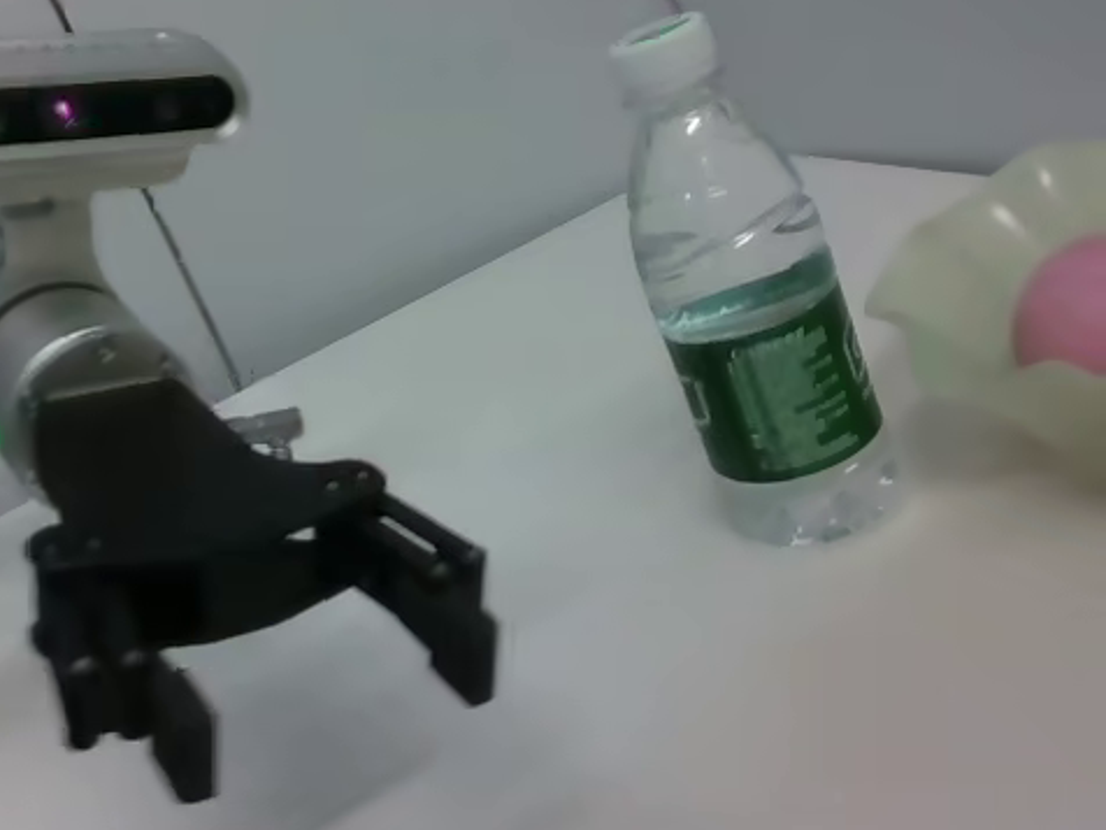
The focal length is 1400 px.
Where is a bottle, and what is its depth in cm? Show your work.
Location: (753, 324)
Edges: (655, 23), (827, 541)
Size in the image = √((827 - 655)² + (541 - 23)²) = 546 px
True size ≈ 17.9 cm
Depth = focal length · true size / size in the image = 1400 · 17.9 / 546 = 45.9 cm
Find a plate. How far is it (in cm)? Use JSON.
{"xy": [990, 289], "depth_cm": 51.3}
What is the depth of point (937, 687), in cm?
38.8
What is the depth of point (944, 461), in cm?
48.6
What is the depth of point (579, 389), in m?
0.66
